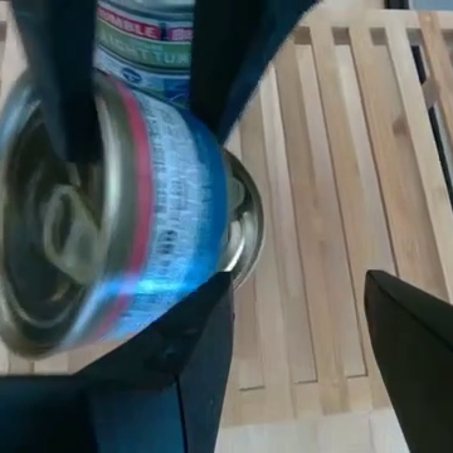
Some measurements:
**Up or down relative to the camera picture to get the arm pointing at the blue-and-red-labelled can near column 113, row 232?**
Up in the wrist-cam view.

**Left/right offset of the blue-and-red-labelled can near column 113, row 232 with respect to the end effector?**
About 4.2 cm to the left.

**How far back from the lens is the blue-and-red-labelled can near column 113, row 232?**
9.0 cm or so.

